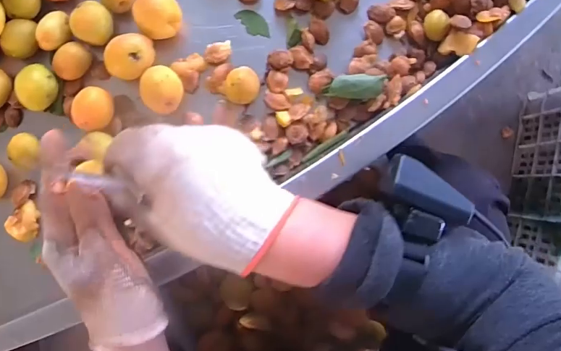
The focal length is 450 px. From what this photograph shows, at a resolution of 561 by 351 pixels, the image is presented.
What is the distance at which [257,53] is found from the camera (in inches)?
16.33

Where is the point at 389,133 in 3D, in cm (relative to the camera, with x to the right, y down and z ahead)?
(9.5, -3.2, 37.8)

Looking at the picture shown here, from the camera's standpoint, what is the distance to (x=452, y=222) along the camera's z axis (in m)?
0.303

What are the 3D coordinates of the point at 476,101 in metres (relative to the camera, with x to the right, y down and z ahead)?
(0.434, -0.137, 0.899)

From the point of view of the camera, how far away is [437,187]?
0.299 m

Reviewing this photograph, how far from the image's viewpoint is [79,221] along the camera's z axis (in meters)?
0.258

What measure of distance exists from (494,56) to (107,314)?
0.392m

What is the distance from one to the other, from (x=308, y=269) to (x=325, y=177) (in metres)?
0.109

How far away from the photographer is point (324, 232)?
28.3cm

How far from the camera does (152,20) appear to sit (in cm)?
37.1

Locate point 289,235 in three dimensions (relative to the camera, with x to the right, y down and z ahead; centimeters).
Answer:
(0.6, 3.8, 27.8)

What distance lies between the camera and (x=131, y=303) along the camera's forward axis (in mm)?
264

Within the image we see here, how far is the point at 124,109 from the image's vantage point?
404 millimetres

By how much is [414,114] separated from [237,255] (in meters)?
0.206

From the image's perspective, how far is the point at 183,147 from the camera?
0.260m
